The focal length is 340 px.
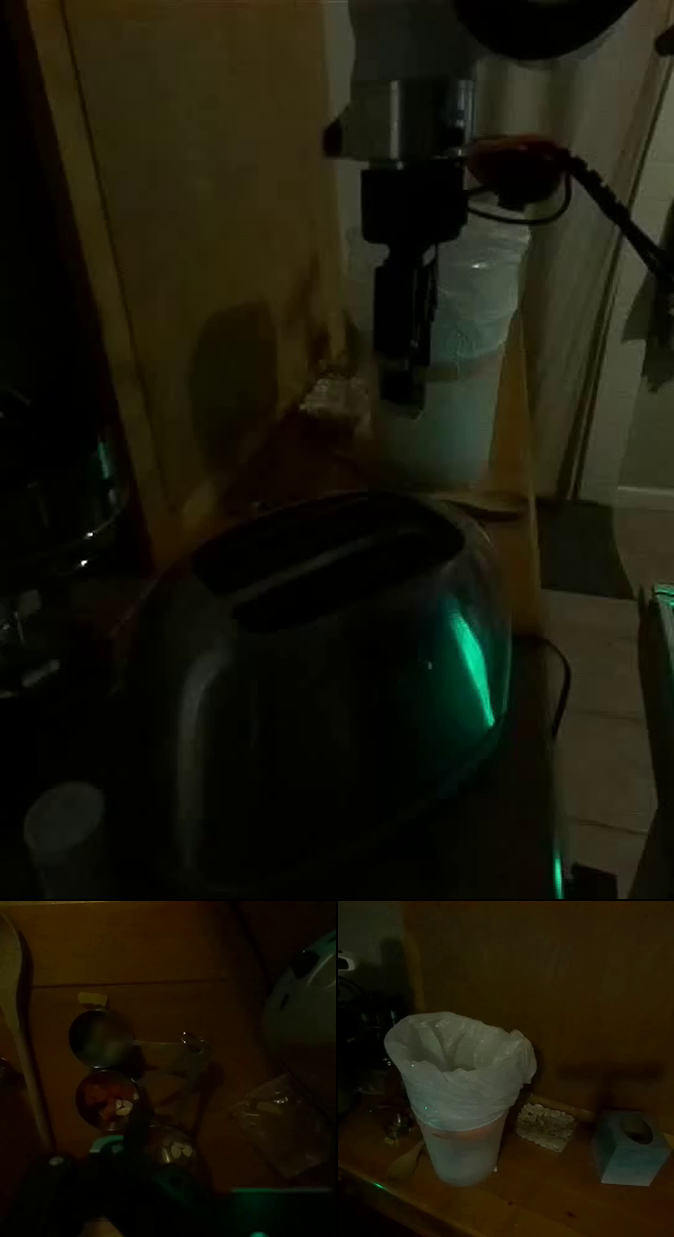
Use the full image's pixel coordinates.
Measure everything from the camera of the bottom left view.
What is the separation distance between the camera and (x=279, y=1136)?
400 millimetres

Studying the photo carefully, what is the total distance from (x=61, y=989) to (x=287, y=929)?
9.65 inches

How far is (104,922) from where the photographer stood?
0.35 meters

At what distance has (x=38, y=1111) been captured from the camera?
0.41 metres

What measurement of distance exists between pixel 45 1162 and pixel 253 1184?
0.38 m

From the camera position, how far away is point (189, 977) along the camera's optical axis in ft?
1.20

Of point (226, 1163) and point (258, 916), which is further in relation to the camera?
point (226, 1163)

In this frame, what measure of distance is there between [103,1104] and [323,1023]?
0.25 m

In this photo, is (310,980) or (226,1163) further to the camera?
(226,1163)

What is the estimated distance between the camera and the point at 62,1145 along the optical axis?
1.430 ft

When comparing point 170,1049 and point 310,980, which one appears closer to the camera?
point 310,980

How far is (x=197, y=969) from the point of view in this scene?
36.2cm

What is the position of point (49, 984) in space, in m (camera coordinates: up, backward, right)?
(0.091, -0.374, -0.128)

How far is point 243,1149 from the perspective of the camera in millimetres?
424

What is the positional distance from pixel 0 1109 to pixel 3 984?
0.15 meters

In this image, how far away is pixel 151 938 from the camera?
1.165ft

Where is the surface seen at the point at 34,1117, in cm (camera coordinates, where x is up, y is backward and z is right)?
(-5.8, -42.2, -16.2)
